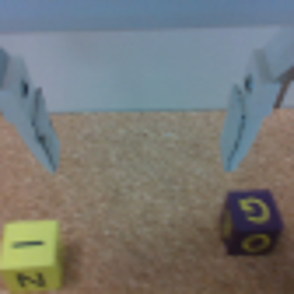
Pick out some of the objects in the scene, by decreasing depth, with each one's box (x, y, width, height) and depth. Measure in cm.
1. purple cube: [220, 189, 64, 67], 26.0 cm
2. yellow cube: [0, 220, 63, 70], 23.5 cm

